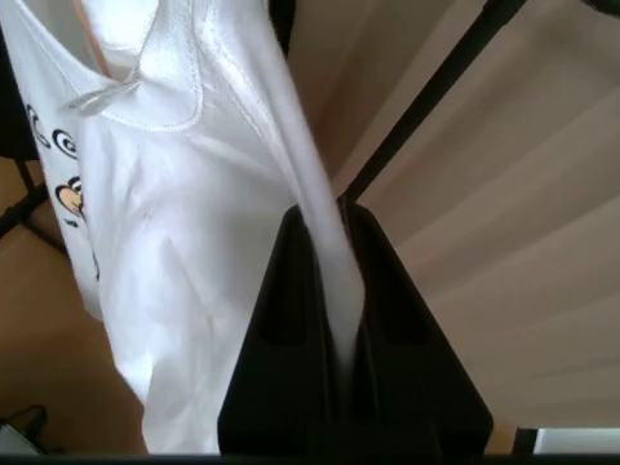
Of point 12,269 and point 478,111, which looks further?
point 12,269

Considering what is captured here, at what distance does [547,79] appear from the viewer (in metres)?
0.595

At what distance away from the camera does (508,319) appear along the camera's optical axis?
3.434 feet

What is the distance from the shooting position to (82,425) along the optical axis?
1.000 metres

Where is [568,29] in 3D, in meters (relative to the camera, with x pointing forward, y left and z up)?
(0.536, -0.329, 0.259)

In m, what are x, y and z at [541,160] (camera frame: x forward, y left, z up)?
(0.693, -0.380, 0.117)

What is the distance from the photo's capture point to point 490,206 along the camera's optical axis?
0.819 meters

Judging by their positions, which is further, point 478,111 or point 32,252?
point 32,252

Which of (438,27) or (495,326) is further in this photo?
(495,326)

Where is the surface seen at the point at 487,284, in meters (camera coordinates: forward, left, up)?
(0.996, -0.419, -0.125)

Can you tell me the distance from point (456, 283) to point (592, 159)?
477 millimetres

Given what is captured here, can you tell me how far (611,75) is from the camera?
0.551 metres

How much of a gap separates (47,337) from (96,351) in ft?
0.423

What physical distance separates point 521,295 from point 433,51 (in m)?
0.600

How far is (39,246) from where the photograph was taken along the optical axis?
113.7cm

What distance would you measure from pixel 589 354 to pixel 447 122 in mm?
666

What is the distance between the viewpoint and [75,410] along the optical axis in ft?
3.309

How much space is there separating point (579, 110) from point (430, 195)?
1.054 feet

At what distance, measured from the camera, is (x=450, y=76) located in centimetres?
34.6

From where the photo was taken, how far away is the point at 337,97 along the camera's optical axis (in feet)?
2.647

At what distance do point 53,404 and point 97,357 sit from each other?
0.472 ft
